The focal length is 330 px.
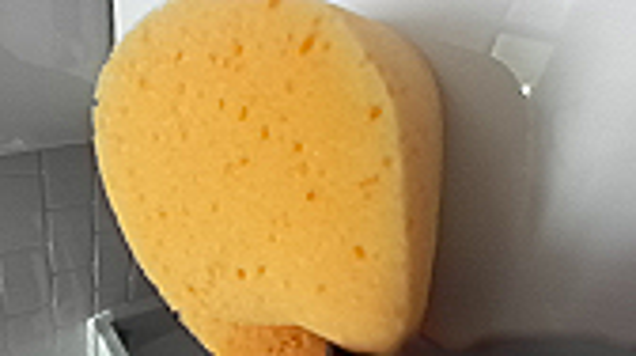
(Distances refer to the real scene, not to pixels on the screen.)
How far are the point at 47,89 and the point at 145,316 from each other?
685 mm

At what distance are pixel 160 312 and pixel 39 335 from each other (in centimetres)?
25.7

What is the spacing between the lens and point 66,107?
424 millimetres

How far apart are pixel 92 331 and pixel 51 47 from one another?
2.306 feet

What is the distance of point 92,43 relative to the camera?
1.326 ft

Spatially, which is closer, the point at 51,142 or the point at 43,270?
the point at 51,142

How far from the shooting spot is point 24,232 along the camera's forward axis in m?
0.628

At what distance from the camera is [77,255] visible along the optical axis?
2.357 feet

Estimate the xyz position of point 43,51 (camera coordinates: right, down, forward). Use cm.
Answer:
(-30.4, -14.9, 37.6)

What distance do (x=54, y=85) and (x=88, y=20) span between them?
0.088 meters

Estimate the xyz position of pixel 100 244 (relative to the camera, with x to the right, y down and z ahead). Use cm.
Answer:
(-47.1, 14.3, 74.3)

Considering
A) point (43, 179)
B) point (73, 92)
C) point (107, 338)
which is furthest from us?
point (107, 338)

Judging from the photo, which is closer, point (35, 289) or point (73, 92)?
point (73, 92)

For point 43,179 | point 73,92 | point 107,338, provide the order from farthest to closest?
point 107,338, point 43,179, point 73,92

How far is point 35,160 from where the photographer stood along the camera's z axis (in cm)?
59.1

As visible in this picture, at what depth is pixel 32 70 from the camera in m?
0.377

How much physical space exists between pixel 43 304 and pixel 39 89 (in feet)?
1.829

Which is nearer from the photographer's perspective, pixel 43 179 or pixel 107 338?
pixel 43 179

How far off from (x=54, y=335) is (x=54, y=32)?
0.719m

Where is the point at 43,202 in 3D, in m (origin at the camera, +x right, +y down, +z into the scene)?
(-0.508, 0.041, 0.628)

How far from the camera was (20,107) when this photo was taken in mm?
394

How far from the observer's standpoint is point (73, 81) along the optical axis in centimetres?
41.1

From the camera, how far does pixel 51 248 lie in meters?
0.673
